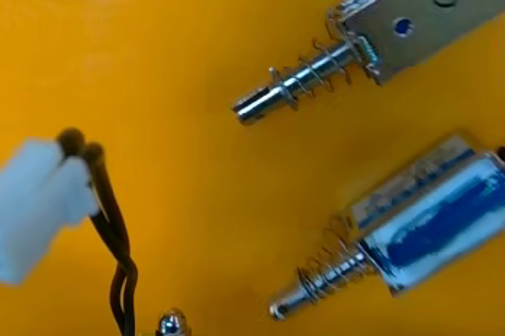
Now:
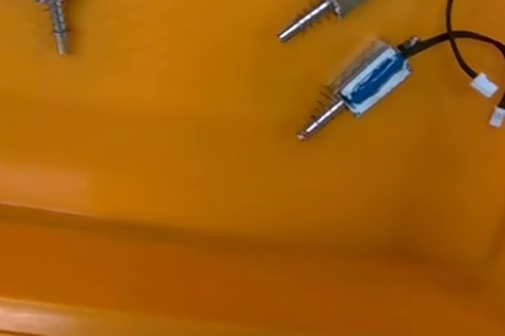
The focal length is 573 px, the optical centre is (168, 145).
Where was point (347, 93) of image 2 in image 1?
[379, 243]
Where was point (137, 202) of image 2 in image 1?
out of view
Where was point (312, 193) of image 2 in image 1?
out of view
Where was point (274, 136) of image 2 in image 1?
[223, 300]
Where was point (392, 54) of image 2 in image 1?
[489, 172]
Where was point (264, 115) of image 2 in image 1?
[204, 259]
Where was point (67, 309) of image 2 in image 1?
out of view
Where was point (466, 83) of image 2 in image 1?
out of view
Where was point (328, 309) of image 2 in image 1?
out of view
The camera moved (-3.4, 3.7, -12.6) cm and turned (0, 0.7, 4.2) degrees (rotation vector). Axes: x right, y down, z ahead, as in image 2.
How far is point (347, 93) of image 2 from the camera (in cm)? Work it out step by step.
Match in image 1: (379, 243)
Lens distortion: small
With the camera's turn undone = (379, 243) rotated by (0, -0.7, -4.2) degrees = (378, 227)
Disparity in y = 227 − 93 = 134 px
Pixels from centre = 227 − 145 = 82 px
Depth = (focal length × move down − pixels from centre × move ahead) / disparity = (573 × 3.7 − 82 × (-12.6)) / 134 = (2120.1 − (-1033.2)) / 134 = 3153.3 / 134 = 23.5 cm
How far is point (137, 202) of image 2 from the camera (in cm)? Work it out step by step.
Match in image 1: out of view, so can't triangulate
Depth by eye ≈ 26.0 cm
